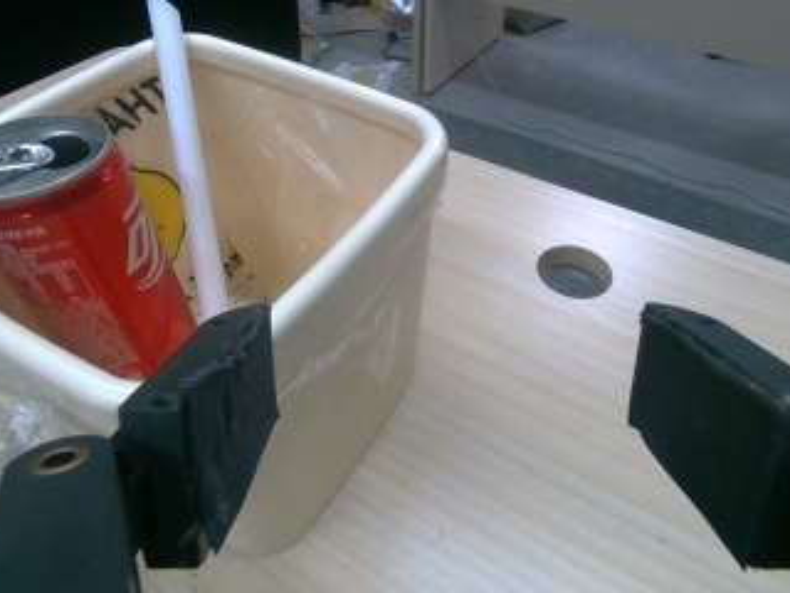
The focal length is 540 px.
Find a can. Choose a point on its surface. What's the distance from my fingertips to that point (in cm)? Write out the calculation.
Where the fingertips would meet: at (446, 337), depth ≈ 11.2 cm
Can: at (35, 179), depth ≈ 17.4 cm
Ahead = object depth − fingertip depth = 17.4 − 11.2 = 6.2 cm
Right of the fingertips ≈ -12.9 cm
Down from the fingertips ≈ -4.7 cm
Distance = √(ahead² + right² + down²) = √(6.2² + (-12.9)² + (-4.7)²) = 15.1 cm
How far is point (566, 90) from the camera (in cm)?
183.6
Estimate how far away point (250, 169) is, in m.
0.283
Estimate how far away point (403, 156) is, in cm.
22.6
